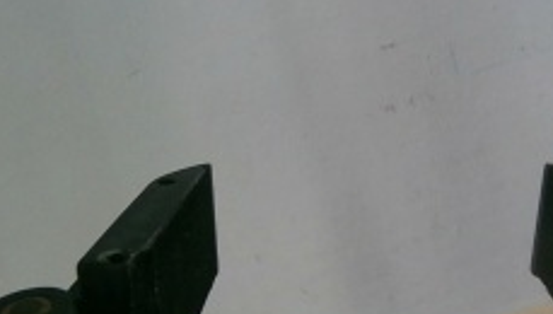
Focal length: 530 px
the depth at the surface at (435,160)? Roughly 23.7 cm
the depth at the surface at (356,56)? Roughly 23.1 cm
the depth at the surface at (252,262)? Roughly 24.5 cm
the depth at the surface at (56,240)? Roughly 24.3 cm
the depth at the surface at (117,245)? Roughly 7.5 cm
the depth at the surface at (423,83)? Roughly 23.2 cm
